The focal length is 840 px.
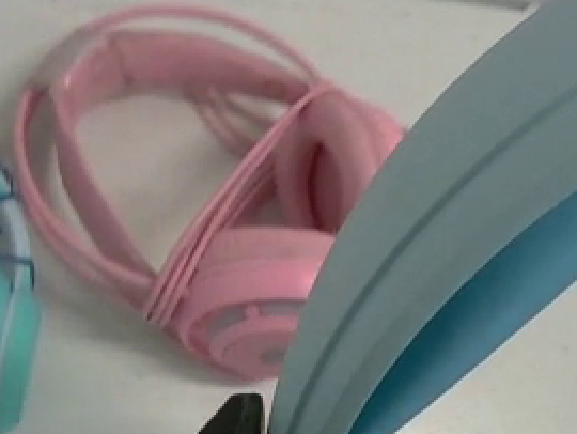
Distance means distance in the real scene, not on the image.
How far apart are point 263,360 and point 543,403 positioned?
0.210 metres

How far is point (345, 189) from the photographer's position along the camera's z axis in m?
0.412

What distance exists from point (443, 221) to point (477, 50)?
52.2 centimetres

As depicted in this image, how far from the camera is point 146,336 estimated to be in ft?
1.455

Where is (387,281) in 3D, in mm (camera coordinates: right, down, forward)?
(12, 8, 103)

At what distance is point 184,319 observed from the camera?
0.391 metres

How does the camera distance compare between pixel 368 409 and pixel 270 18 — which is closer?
pixel 368 409

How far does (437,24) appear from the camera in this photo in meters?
0.592

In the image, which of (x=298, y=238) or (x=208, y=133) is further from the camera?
(x=208, y=133)

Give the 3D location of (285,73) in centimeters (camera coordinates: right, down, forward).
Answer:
(-0.1, -7.7, 47.3)

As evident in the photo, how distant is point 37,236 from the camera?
1.466 ft

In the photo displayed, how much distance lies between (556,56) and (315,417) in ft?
0.178

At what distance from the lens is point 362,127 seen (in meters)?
0.414

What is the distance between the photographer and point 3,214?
15.82 inches

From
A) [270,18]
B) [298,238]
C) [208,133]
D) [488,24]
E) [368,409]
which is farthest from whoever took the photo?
[488,24]

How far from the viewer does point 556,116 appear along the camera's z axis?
0.096 metres

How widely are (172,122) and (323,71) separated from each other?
10.9cm

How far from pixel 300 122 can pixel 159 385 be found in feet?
0.510

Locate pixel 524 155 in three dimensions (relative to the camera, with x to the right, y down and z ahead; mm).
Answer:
(27, -7, 96)

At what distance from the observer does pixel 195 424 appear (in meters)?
0.435

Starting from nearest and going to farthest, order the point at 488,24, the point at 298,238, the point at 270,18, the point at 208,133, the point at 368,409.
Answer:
1. the point at 368,409
2. the point at 298,238
3. the point at 208,133
4. the point at 270,18
5. the point at 488,24
